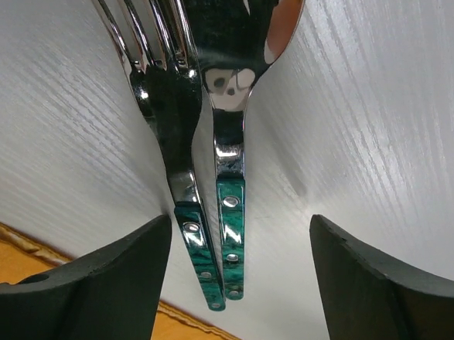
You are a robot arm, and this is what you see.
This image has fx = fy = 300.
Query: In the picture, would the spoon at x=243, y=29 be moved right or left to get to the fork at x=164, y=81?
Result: Left.
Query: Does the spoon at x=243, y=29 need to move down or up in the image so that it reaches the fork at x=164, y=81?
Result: Down.
